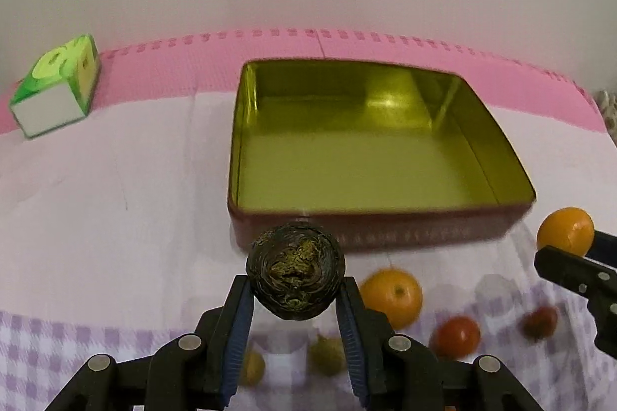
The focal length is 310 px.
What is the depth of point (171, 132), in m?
0.276
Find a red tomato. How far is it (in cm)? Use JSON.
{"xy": [457, 336], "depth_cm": 15.7}
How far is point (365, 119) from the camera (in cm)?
29.7
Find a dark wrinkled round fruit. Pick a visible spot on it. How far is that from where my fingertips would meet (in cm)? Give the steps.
Where the fingertips would meet: at (293, 284), depth ≈ 13.1 cm
Dark wrinkled round fruit: at (295, 270), depth ≈ 10.8 cm
Ahead = object depth - fingertip depth = 10.8 - 13.1 = -2.3 cm
Right of the fingertips ≈ 0.1 cm
Down from the fingertips ≈ -1.1 cm
Distance = √(ahead² + right² + down²) = √((-2.3)² + 0.1² + (-1.1)²) = 2.6 cm
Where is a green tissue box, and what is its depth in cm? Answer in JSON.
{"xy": [58, 92], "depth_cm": 25.1}
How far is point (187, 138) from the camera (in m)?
0.272
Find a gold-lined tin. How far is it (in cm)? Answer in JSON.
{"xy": [372, 211], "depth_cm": 17.4}
